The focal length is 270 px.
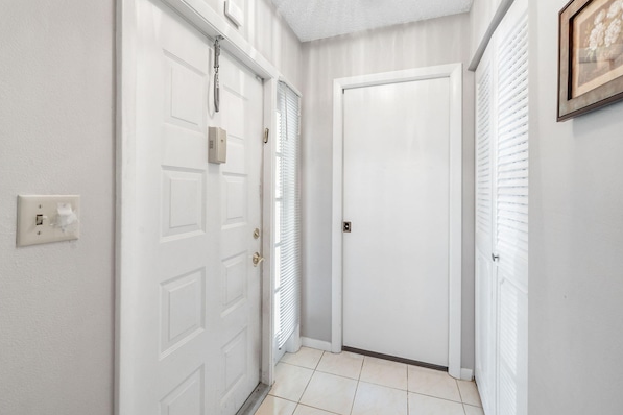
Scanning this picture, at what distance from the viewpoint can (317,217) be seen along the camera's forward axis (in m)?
2.18

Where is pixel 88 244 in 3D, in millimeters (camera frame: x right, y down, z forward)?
(-612, 101, 763)

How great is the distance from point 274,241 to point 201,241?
0.63 metres

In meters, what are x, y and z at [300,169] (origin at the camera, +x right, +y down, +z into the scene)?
(-0.09, -0.31, 2.21)

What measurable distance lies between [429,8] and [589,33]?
4.82ft

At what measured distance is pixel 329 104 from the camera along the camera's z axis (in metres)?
2.13

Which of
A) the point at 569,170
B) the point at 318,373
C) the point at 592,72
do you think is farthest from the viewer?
the point at 318,373

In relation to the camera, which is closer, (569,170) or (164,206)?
(569,170)

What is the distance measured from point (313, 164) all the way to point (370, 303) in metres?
1.19

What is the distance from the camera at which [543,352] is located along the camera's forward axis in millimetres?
837

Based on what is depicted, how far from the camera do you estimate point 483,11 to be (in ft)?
4.68

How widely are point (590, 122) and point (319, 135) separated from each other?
66.6 inches

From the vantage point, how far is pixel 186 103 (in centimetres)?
114

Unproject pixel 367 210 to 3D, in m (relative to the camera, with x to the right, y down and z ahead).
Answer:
(0.44, 0.02, 2.08)

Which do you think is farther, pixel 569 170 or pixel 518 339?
pixel 518 339

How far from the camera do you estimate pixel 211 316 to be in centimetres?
132

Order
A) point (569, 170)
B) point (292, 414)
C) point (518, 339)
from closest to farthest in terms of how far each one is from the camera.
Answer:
point (569, 170)
point (518, 339)
point (292, 414)

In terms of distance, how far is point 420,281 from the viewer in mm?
1958

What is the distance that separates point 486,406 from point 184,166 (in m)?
1.98

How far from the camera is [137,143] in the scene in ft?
3.06

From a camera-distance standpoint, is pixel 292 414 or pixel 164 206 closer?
pixel 164 206

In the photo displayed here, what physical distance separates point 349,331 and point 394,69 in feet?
6.66

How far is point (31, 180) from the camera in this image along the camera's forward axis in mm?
650
